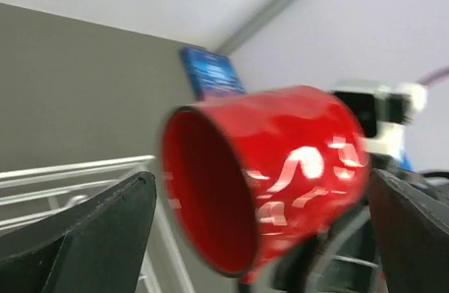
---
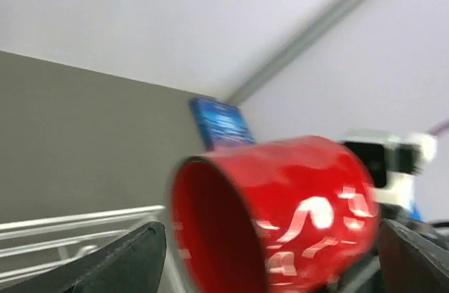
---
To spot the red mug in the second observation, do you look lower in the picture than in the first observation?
yes
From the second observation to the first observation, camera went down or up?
down
